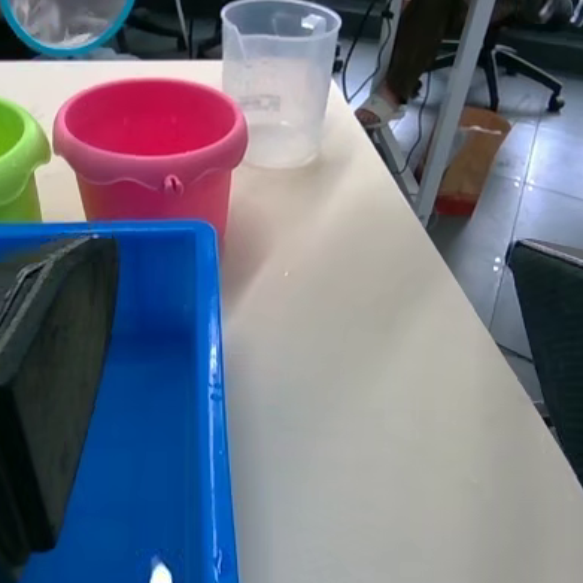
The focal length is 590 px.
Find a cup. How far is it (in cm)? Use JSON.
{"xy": [279, 82], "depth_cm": 45.1}
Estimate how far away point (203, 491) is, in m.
0.190
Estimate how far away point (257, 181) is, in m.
0.481
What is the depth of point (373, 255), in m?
0.411
